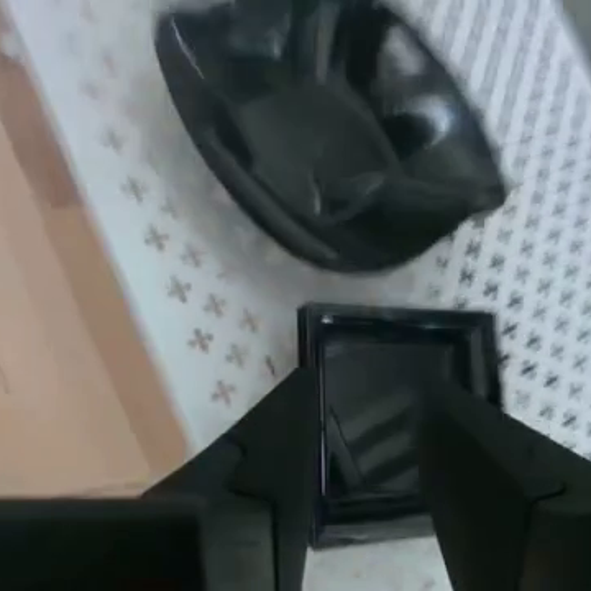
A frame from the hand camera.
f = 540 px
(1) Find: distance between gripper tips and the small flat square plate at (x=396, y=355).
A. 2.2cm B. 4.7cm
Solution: B
